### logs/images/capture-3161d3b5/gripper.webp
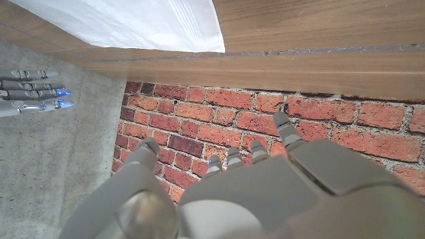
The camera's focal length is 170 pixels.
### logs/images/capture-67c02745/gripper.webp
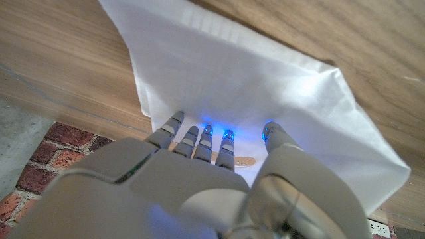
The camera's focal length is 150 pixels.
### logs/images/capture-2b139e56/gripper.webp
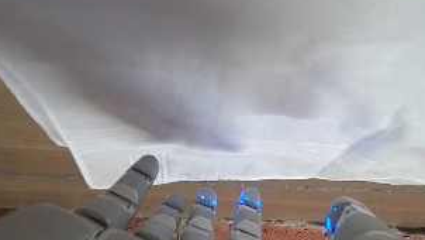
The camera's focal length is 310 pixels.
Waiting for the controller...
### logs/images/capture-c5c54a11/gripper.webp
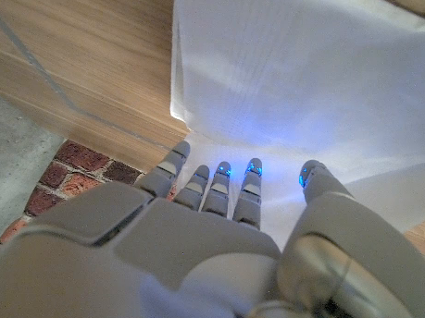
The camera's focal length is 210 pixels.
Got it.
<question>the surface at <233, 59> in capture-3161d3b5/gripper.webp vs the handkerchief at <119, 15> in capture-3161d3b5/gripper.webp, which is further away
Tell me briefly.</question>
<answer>It would be the surface at <233, 59> in capture-3161d3b5/gripper.webp.</answer>
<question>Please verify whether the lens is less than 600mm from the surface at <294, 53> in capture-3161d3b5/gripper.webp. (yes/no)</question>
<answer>Yes</answer>
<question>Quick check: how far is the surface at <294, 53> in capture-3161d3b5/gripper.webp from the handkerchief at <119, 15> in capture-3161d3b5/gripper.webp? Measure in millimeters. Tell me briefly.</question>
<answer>About 320mm apart.</answer>
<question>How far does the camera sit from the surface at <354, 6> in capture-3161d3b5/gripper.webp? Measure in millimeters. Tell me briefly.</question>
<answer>Its depth is about 202mm.</answer>
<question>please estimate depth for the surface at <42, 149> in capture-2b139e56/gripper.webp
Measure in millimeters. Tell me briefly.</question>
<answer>About 269mm.</answer>
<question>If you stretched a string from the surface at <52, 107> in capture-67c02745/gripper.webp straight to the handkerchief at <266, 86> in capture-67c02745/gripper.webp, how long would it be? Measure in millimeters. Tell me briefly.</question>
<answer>Just about 488mm.</answer>
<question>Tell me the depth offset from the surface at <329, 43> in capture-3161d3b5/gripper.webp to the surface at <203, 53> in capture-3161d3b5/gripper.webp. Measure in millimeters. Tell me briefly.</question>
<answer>The gap is 122mm.</answer>
